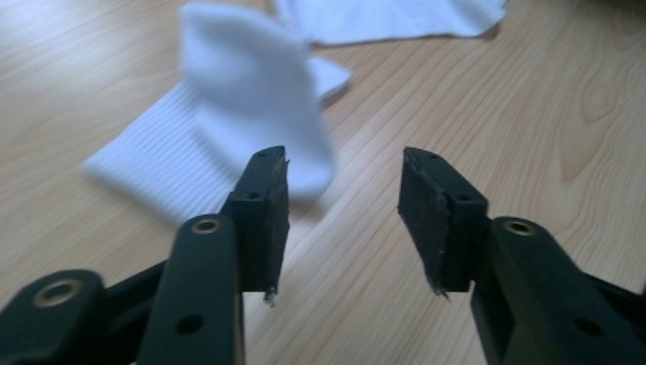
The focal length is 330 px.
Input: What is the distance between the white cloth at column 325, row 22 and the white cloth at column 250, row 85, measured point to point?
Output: 10.5 cm
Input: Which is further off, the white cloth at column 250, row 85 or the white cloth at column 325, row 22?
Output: The white cloth at column 325, row 22
